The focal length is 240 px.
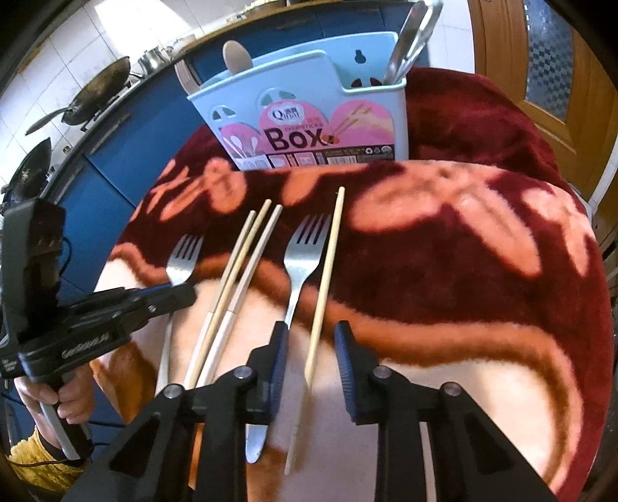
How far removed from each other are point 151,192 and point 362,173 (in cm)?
33.3

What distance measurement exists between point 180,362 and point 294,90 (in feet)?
0.71

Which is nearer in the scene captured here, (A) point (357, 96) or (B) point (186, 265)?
(A) point (357, 96)

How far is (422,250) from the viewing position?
0.13m

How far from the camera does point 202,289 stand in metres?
0.17

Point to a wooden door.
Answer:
(541, 77)

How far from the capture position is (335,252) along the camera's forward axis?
0.490 feet

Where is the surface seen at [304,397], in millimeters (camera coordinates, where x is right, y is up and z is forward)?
(-3, -69, 113)

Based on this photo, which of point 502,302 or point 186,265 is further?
point 186,265

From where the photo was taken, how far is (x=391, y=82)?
13.2 centimetres

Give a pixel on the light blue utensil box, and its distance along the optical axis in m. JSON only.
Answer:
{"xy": [309, 116], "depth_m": 0.158}

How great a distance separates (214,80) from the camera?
0.18m

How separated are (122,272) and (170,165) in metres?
0.21

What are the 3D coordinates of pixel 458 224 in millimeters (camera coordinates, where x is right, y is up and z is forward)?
(97, 29, 131)

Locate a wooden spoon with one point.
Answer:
(236, 56)

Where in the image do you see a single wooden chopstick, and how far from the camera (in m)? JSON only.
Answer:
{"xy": [326, 278], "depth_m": 0.138}

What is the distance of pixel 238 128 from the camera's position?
0.18 meters

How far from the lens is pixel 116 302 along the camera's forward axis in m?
0.15

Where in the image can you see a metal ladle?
[410, 43]

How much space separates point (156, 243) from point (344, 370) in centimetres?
24.5

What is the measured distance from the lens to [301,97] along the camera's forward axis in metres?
0.14

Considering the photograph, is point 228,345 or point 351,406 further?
point 228,345
